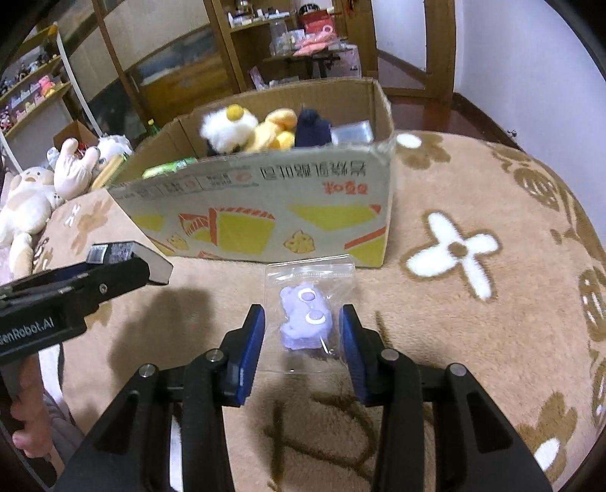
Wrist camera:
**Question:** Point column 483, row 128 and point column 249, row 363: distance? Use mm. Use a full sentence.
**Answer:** The segment joining point column 483, row 128 and point column 249, row 363 has a length of 1885 mm.

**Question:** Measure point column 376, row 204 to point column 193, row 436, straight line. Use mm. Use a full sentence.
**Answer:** In the real scene, point column 376, row 204 and point column 193, row 436 are separated by 124 mm, point to point.

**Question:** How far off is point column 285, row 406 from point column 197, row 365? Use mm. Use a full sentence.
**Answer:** The real-world distance between point column 197, row 365 and point column 285, row 406 is approximately 92 mm.

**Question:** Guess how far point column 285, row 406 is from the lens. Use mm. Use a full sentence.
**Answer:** Relative to the camera, point column 285, row 406 sits at a depth of 129 mm.

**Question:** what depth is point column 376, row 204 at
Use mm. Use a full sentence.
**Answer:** Along the camera's viewing axis, point column 376, row 204 is 118 mm out.

